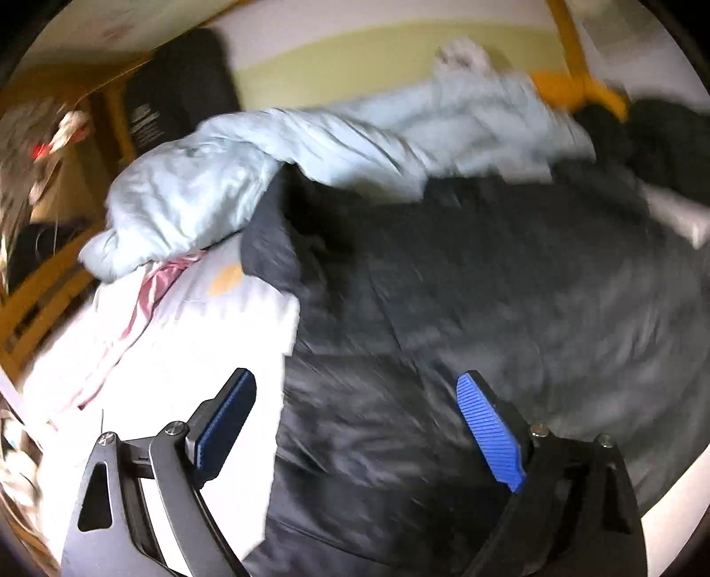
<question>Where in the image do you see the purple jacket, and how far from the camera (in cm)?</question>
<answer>not in the image</answer>
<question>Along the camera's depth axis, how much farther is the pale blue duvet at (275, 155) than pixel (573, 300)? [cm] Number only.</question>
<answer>40.2</answer>
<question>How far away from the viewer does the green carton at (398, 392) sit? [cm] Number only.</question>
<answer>not in view</answer>
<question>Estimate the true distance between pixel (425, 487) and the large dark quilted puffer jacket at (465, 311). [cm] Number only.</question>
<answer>12.5</answer>
